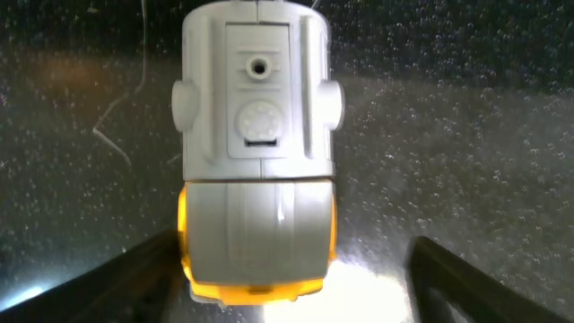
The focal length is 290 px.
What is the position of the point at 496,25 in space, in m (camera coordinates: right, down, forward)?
(0.130, -0.083, 0.174)

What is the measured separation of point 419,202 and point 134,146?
151mm

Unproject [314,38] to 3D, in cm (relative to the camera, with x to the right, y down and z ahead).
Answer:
(1.0, -3.7, 8.6)

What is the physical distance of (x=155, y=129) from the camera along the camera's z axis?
0.474ft

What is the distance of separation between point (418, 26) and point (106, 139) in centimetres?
18.1

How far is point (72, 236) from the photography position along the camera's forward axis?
0.442ft

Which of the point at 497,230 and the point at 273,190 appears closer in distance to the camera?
the point at 273,190

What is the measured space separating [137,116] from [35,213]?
6.4 cm

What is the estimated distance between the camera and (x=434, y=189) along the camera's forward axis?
0.524 ft

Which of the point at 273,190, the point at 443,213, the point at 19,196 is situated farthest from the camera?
the point at 443,213

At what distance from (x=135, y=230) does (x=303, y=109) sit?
0.105m

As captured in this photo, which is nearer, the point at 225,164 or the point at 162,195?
the point at 225,164

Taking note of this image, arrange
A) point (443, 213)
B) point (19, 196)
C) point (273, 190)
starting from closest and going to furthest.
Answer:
point (273, 190) < point (19, 196) < point (443, 213)

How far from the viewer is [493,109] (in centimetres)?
16.9

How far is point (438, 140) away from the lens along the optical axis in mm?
163

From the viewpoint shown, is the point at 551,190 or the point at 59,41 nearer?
the point at 59,41

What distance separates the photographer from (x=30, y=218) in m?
0.133

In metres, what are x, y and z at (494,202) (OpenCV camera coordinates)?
(0.121, 0.023, 0.163)

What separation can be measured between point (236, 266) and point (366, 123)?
0.111 meters

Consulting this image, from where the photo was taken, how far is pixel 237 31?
8.3 centimetres

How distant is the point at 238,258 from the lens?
0.079 m

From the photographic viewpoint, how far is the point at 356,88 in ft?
0.524
